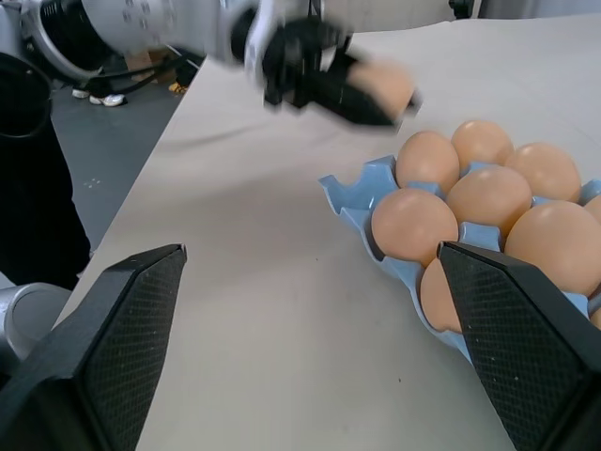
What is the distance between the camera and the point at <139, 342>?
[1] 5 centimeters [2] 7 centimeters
[2] 7 centimeters
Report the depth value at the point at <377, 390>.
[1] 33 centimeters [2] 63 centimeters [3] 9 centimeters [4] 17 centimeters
[4] 17 centimeters
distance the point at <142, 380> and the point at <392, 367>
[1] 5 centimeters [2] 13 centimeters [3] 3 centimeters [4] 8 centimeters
[2] 13 centimeters
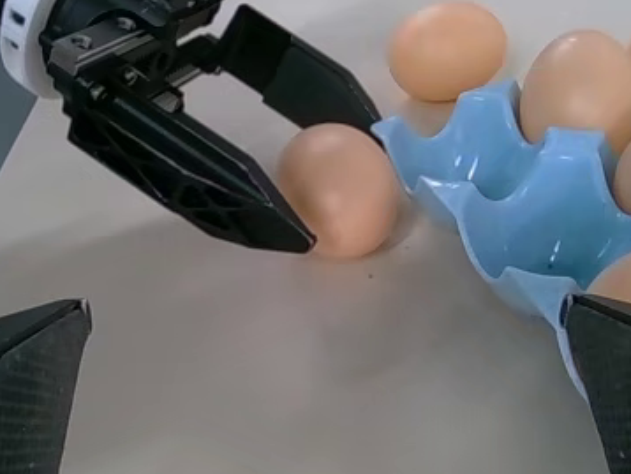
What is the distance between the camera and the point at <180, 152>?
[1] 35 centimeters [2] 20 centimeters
[2] 20 centimeters
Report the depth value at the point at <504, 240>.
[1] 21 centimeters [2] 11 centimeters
[1] 21 centimeters
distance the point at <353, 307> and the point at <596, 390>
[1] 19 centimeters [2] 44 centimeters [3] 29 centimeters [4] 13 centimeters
[4] 13 centimeters
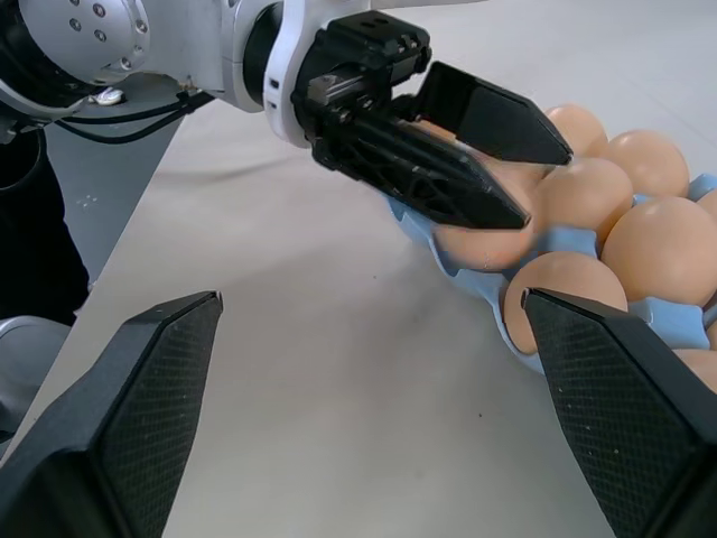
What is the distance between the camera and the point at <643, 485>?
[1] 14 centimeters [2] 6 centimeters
[2] 6 centimeters
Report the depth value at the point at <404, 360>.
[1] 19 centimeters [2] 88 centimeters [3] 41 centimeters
[1] 19 centimeters
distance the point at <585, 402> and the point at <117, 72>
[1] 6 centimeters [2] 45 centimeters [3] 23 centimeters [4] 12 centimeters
[3] 23 centimeters
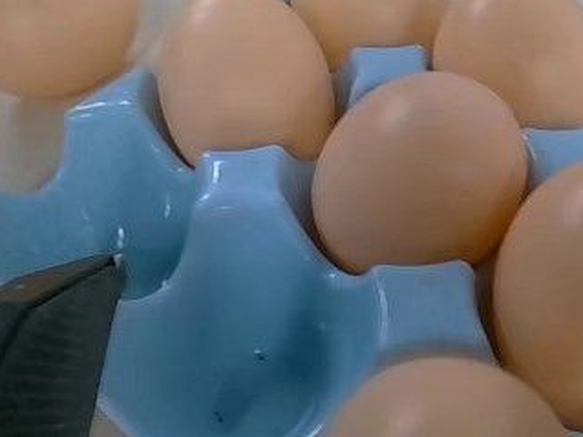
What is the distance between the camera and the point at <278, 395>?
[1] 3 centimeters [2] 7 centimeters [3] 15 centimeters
[3] 15 centimeters
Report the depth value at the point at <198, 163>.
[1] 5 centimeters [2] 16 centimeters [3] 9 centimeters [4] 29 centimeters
[2] 16 centimeters
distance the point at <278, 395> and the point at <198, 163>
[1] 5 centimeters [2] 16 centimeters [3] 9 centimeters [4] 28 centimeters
[1] 5 centimeters
